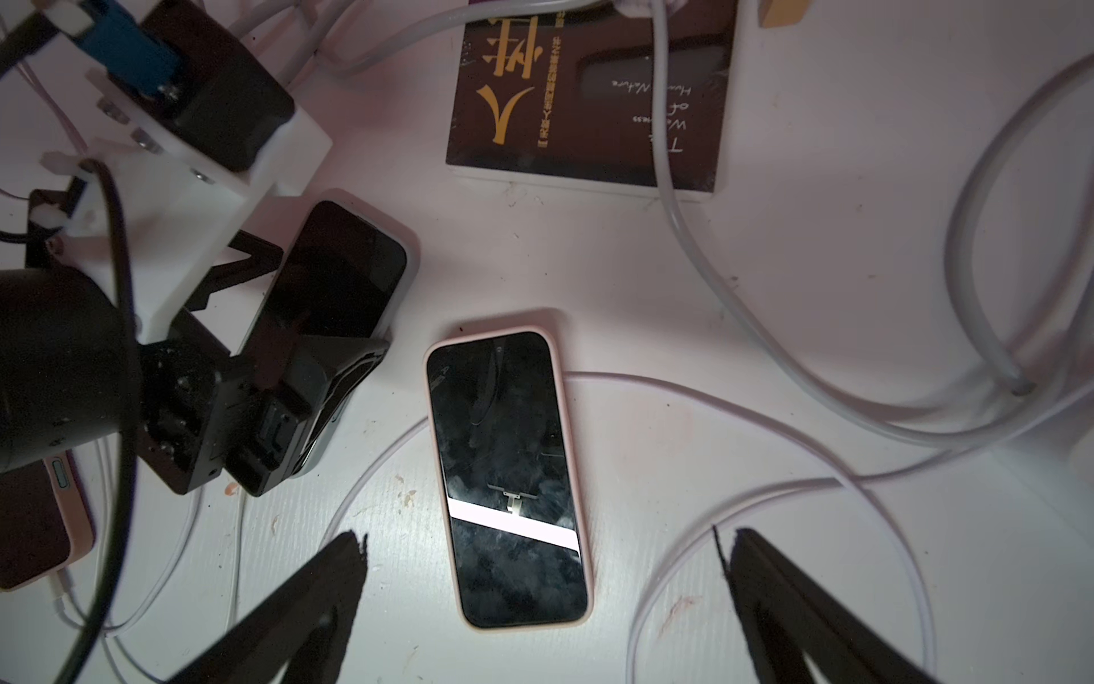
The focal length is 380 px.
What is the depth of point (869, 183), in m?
0.200
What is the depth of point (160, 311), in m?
0.133
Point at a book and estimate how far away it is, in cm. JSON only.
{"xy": [552, 101], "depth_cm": 20.9}
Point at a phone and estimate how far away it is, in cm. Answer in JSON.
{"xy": [499, 421], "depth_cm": 20.7}
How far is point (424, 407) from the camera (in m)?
0.228
